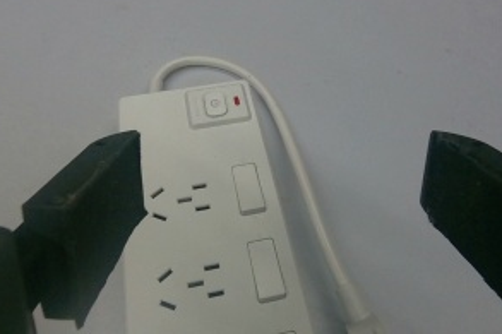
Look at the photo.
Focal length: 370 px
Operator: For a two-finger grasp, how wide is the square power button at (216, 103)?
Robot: Approx. 3.6 cm
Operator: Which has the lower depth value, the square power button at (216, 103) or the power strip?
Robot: The power strip
